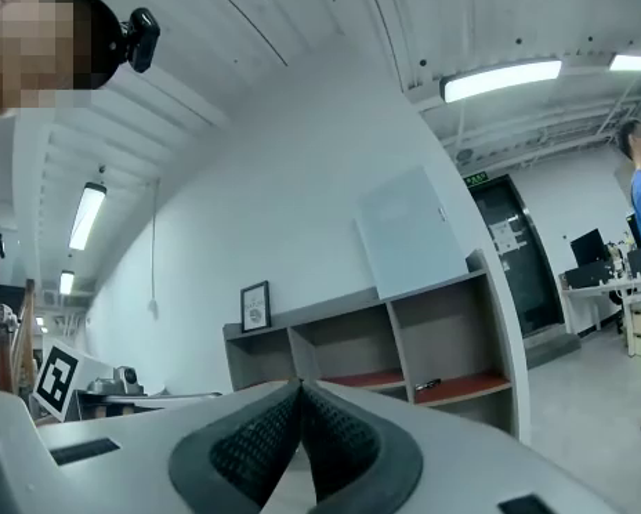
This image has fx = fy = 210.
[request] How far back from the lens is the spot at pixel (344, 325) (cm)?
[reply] ~67 centimetres
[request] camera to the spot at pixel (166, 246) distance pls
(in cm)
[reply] ~133 centimetres
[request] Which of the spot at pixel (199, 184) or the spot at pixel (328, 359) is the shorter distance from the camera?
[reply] the spot at pixel (328, 359)
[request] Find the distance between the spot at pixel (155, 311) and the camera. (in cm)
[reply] ~125 centimetres
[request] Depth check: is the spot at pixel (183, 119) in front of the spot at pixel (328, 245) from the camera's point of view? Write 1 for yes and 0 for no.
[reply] 0
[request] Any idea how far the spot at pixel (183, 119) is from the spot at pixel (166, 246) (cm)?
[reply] ~101 centimetres
